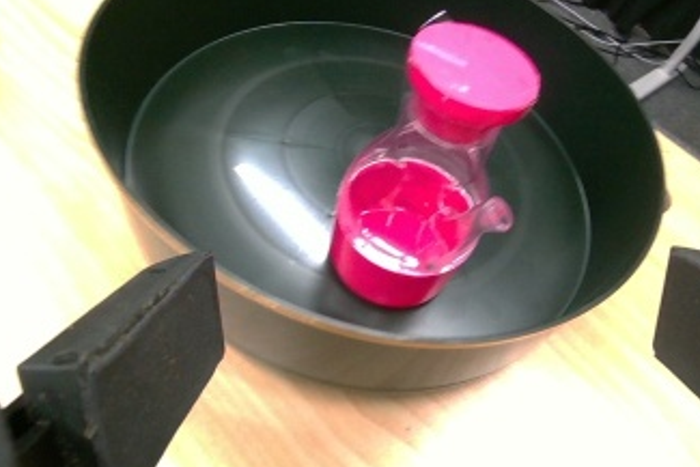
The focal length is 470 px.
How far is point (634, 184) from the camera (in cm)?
25.8
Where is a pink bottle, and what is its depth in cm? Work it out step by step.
Position in the image: (418, 207)
Endpoints: (377, 301), (507, 39)
Size in pixels = √((507 - 377)² + (301 - 39)²) = 292 px
Actual size ≈ 12.3 cm
Distance = focal length × actual size / size in pixels = 470 × 12.3 / 292 = 19.8 cm
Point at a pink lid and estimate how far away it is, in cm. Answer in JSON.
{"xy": [472, 72], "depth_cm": 14.5}
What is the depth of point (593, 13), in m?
1.897
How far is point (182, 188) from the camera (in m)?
0.237
